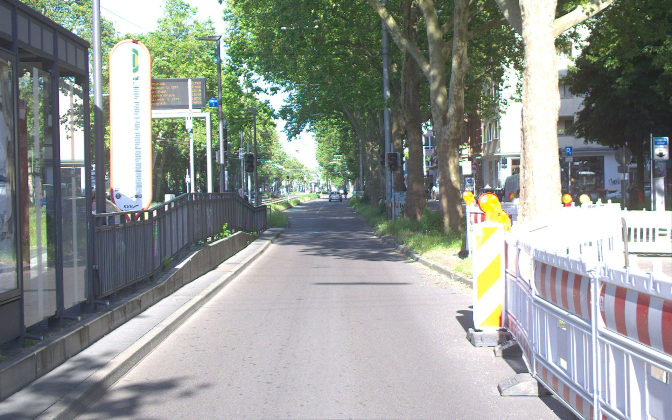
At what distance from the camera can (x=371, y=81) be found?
6273cm

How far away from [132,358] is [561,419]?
12.8ft

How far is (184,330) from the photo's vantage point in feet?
42.9

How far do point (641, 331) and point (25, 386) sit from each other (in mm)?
4512

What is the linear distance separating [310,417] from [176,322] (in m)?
5.08

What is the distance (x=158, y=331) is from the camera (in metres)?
12.2

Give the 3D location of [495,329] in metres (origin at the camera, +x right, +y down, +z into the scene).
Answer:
(1.67, 1.27, 12.39)

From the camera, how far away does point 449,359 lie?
35.7ft

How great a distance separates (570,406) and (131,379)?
3.79 metres

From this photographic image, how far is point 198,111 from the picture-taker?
25.9 m

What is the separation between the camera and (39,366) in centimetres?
886

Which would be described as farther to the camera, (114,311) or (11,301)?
(114,311)

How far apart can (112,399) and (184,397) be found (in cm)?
53

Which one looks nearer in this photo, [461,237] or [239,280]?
[239,280]

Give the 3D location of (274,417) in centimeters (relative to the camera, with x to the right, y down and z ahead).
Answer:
(-40, 143, 816)

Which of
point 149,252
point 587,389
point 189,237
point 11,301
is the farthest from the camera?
point 189,237

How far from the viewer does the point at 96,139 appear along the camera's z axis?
11.9 metres

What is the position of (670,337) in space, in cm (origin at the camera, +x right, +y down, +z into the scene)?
(155, 60, 551)

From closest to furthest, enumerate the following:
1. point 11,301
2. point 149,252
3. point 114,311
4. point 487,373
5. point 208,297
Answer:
1. point 11,301
2. point 487,373
3. point 114,311
4. point 149,252
5. point 208,297

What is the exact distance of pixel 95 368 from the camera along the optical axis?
9652 millimetres

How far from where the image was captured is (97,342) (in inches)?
430

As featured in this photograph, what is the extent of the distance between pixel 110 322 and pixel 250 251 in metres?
16.4

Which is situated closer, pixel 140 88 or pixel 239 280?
pixel 140 88
